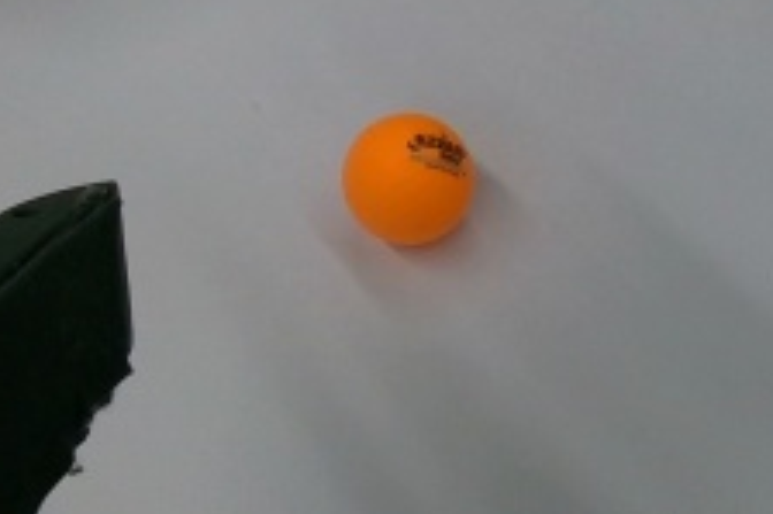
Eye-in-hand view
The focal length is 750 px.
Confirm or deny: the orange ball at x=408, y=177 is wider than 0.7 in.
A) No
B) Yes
B)
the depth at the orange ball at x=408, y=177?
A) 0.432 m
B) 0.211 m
B)
